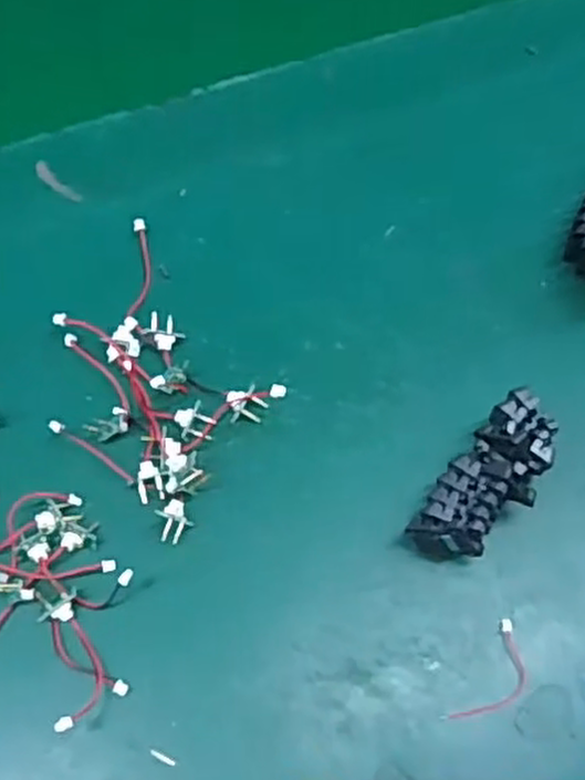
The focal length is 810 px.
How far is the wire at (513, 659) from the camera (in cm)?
28.9
